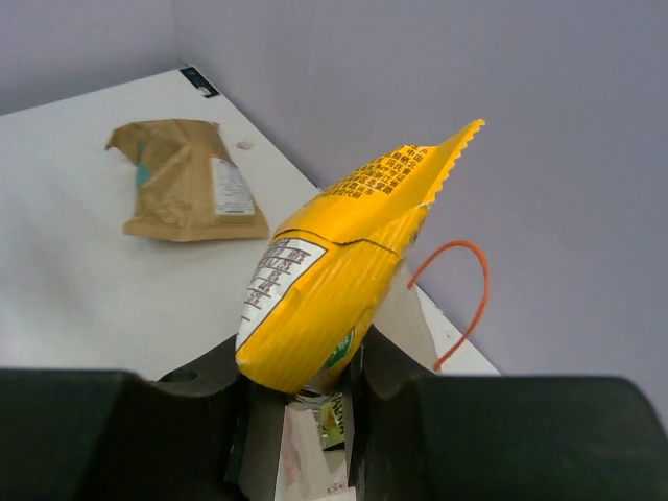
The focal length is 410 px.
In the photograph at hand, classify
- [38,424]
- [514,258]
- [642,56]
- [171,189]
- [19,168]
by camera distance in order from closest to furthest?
1. [38,424]
2. [642,56]
3. [514,258]
4. [171,189]
5. [19,168]

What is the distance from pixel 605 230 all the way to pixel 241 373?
46.5cm

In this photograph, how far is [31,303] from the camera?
0.542 meters

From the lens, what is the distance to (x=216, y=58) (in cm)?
81.8

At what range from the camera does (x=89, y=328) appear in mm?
540

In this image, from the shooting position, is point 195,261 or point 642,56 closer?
point 642,56

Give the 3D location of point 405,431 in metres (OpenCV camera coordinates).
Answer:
(0.008, 0.019, 0.045)

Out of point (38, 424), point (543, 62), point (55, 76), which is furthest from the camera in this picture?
point (55, 76)

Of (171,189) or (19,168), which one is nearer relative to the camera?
(171,189)

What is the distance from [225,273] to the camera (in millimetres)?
627

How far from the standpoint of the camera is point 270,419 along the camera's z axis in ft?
0.311

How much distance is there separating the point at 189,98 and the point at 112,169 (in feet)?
0.783

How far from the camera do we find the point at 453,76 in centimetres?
47.2

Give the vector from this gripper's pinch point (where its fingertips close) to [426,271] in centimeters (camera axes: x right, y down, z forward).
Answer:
(15.6, 0.8, 51.7)

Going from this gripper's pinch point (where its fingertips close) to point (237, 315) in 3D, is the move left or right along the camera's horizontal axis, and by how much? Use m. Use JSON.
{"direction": "left", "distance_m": 0.134}

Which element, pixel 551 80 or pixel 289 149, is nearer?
pixel 551 80

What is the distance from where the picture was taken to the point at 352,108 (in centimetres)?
61.6

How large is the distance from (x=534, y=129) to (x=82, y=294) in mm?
608

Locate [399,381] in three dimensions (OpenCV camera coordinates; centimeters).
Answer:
(1.2, 2.2, 7.4)

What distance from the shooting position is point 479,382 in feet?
0.112

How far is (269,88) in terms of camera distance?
741mm

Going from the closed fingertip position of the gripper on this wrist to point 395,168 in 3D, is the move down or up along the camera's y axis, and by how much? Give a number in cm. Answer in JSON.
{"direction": "up", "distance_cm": 3.6}

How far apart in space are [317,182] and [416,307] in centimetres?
47.4

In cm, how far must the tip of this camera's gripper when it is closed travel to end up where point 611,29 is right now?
38.0

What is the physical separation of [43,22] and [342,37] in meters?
0.534

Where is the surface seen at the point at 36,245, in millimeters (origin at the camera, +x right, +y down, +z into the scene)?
(-434, -16, 588)

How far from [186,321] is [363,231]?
21.44 inches
